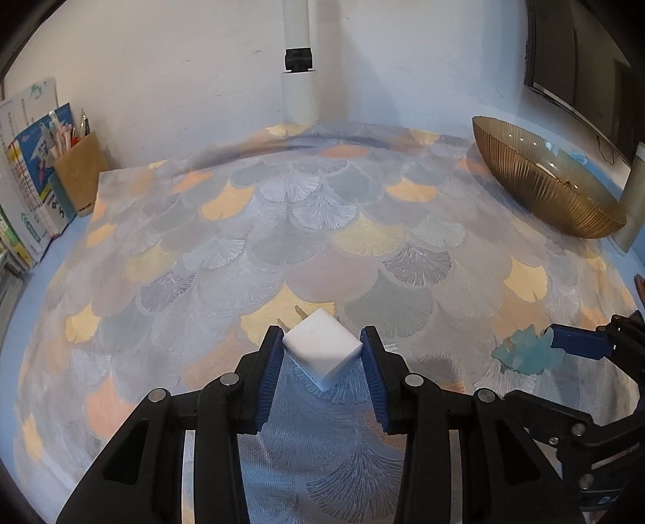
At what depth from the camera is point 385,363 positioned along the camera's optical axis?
8.6 centimetres

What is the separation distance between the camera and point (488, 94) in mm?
287

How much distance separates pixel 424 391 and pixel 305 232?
14.9 centimetres

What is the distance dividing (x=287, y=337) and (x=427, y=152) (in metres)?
0.307

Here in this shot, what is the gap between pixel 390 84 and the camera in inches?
11.49

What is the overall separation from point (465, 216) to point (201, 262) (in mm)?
238

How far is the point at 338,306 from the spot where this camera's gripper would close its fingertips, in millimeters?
25

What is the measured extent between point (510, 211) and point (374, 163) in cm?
16.9

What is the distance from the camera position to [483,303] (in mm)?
143

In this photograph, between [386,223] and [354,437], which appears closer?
[354,437]

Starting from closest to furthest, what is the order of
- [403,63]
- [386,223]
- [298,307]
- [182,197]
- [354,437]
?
[354,437]
[298,307]
[386,223]
[182,197]
[403,63]

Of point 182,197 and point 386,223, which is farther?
point 182,197

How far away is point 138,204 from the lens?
249 mm

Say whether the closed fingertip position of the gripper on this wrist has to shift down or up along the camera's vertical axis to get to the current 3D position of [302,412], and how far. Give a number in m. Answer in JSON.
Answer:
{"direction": "down", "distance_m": 0.036}

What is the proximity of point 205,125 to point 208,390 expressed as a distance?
384 millimetres

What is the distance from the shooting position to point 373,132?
273mm

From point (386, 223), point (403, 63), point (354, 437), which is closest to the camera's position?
point (354, 437)

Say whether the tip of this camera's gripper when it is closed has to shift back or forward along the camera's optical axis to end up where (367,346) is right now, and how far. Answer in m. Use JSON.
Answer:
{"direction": "back", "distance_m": 0.030}

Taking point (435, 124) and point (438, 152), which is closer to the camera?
point (438, 152)

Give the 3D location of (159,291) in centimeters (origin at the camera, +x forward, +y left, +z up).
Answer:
(16.0, 12.3, -1.7)

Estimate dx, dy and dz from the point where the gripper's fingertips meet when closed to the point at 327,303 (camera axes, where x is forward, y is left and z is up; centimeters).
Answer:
(2.0, -0.5, 1.4)

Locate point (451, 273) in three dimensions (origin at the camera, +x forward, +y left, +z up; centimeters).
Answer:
(16.2, -9.6, -0.3)

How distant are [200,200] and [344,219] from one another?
0.496 feet

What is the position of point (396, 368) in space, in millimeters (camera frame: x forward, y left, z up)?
(84, -29, -37)

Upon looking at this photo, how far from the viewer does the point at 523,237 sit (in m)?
0.185

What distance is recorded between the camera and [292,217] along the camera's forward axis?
20.2cm

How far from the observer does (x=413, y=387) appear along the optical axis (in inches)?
2.78
